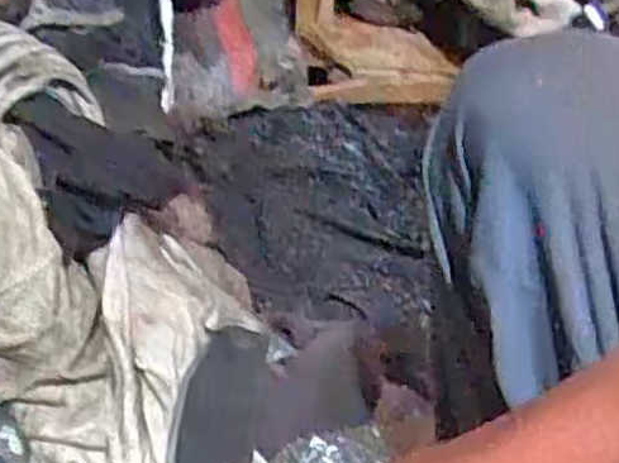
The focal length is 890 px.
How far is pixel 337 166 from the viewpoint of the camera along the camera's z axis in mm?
1030

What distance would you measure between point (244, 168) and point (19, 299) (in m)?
0.367

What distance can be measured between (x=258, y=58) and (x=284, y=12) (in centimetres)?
8.7

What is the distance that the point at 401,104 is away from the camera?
1088mm

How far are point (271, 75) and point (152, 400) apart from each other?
0.486 meters

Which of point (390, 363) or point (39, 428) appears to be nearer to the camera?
point (39, 428)

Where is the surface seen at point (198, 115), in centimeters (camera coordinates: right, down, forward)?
(-12.6, -13.1, 100.5)

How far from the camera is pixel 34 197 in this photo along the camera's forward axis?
2.380ft

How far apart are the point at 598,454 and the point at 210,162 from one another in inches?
28.36

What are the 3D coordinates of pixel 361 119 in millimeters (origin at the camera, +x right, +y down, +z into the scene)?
(63, -136, 1084)

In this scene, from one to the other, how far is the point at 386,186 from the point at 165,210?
274mm

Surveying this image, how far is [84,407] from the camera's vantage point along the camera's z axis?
698 millimetres

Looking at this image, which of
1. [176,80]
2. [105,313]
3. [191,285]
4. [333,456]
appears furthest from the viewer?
[176,80]

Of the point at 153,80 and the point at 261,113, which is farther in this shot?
the point at 261,113

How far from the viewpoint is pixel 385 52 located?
1066mm

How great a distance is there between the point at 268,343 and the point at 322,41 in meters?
0.418

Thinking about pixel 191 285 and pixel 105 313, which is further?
pixel 191 285

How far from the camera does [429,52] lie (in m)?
1.053

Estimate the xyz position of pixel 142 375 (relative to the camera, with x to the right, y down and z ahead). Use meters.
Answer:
(-0.136, 0.117, 0.724)

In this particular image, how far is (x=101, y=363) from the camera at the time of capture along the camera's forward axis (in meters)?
0.709

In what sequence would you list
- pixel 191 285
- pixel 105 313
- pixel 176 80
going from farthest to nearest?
pixel 176 80, pixel 191 285, pixel 105 313

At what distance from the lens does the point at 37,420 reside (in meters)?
0.690

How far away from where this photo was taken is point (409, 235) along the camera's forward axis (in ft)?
3.173
